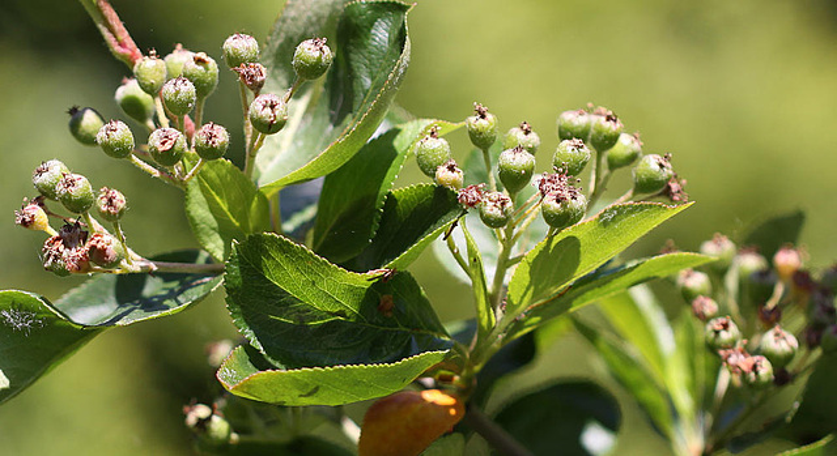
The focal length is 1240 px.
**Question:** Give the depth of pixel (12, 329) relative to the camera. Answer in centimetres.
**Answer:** Roughly 21.7 cm from the viewpoint.

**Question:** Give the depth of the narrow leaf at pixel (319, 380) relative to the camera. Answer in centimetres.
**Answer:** Roughly 20.2 cm from the viewpoint.

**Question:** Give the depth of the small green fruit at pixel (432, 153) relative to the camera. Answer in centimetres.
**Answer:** Roughly 22.1 cm from the viewpoint.

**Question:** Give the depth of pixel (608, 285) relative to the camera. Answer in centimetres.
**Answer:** Roughly 22.8 cm from the viewpoint.

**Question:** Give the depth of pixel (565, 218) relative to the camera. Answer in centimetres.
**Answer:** Roughly 21.3 cm from the viewpoint.

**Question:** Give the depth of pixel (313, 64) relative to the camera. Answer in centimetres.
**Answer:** Roughly 22.2 cm from the viewpoint.

